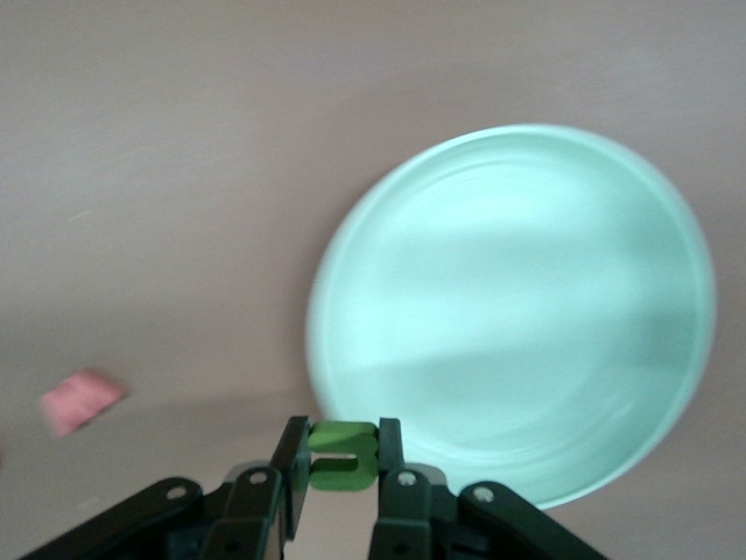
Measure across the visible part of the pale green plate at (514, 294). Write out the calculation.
Physical size ≈ 20.0 cm
Edge pixels: (353, 208), (685, 406)
Size in the image = sqrt((685 - 353)^2 + (406 - 208)^2) = 387 px
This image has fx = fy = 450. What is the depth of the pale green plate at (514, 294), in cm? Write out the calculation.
Depth = focal length * physical size / size in the image = 450 * 20.0 / 387 = 23.3 cm
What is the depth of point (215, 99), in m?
0.220
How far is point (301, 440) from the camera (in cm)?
14.3
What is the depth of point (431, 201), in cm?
22.7
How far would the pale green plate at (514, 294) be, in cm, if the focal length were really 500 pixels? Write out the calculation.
Depth = focal length * physical size / size in the image = 500 * 20.0 / 387 = 25.8 cm
